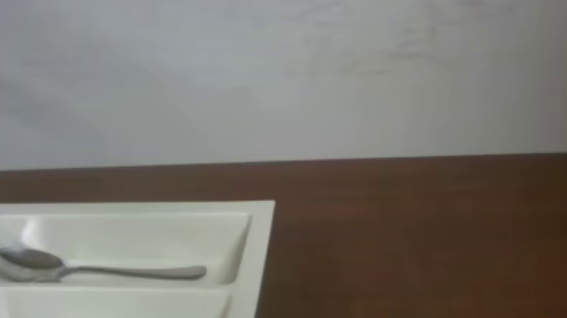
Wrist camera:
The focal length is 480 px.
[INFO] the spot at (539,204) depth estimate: 19.8in
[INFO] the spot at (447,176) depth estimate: 22.5in
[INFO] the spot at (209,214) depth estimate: 16.6in
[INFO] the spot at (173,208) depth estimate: 16.9in
